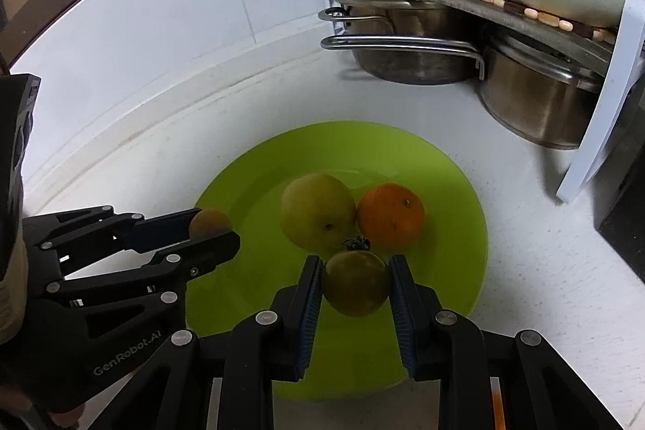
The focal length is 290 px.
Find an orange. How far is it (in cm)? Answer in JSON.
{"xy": [390, 215], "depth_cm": 16.3}
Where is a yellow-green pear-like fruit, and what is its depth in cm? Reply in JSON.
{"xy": [318, 213], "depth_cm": 16.5}
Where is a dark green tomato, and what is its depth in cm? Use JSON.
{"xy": [356, 282], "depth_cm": 10.1}
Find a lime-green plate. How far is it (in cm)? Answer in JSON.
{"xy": [472, 238], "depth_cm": 16.7}
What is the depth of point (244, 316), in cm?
16.0
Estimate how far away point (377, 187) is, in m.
0.174
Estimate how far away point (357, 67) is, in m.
0.374
